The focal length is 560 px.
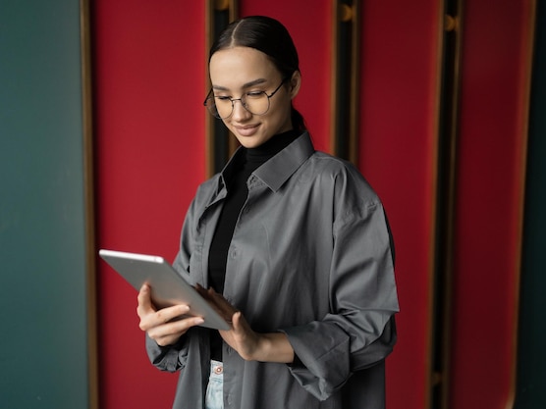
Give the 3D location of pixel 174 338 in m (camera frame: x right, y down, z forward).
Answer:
(-0.20, 0.27, 1.11)

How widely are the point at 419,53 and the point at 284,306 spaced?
165 centimetres

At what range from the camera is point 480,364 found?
288cm

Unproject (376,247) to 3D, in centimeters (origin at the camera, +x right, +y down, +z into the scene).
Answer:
(19, 8, 103)

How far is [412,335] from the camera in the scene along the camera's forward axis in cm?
253

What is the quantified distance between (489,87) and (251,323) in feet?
6.81

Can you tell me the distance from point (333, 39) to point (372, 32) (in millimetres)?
260

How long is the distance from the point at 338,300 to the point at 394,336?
5.4 inches

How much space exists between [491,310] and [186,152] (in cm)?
188

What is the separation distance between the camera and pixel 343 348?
1.01m

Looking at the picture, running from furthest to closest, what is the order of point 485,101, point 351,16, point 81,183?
point 485,101 → point 351,16 → point 81,183

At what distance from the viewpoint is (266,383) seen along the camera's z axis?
1093mm

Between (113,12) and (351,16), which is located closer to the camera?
(113,12)

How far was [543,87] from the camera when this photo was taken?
292cm

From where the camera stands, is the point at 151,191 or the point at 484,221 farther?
the point at 484,221

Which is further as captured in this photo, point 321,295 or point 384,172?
point 384,172

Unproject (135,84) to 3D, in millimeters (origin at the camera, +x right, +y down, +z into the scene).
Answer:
(-427, -371, 1730)

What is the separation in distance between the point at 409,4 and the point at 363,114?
505 millimetres

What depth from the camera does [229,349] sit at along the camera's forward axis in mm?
1114

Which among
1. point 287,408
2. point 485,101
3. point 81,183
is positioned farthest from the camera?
point 485,101

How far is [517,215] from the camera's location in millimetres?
2896

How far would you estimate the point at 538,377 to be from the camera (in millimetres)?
3086

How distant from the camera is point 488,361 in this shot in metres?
2.91
